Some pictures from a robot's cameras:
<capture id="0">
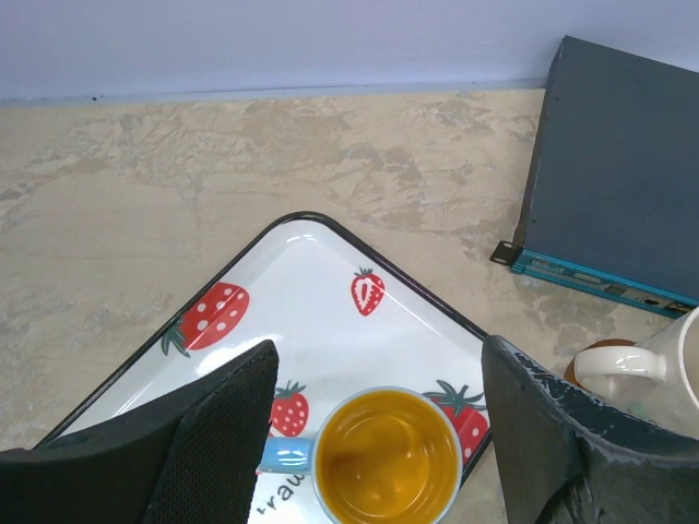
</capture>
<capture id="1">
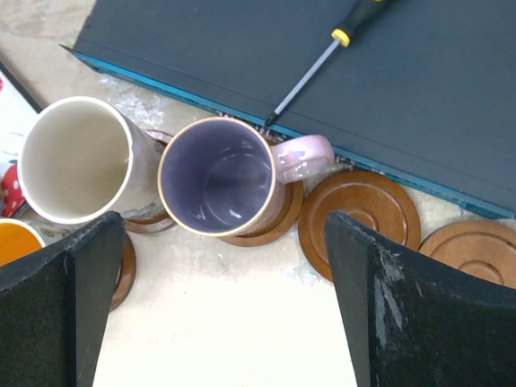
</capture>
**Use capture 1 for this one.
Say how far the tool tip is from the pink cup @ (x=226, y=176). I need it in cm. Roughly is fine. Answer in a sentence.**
I estimate 23 cm.

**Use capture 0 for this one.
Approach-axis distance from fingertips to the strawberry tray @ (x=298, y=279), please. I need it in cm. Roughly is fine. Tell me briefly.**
Around 20 cm to go.

